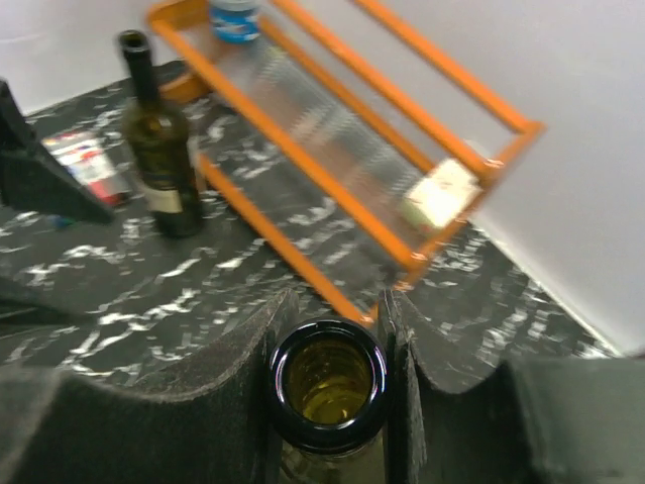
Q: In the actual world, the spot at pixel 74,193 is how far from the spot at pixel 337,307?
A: 343 mm
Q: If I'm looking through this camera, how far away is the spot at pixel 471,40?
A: 589 mm
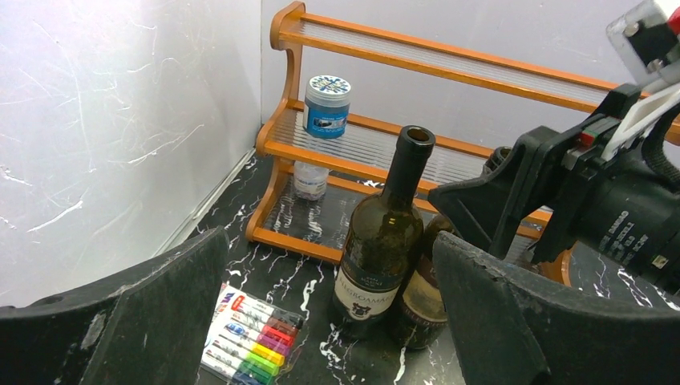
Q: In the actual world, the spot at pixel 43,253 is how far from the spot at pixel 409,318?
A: 392 mm
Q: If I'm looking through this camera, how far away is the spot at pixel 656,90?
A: 165 mm
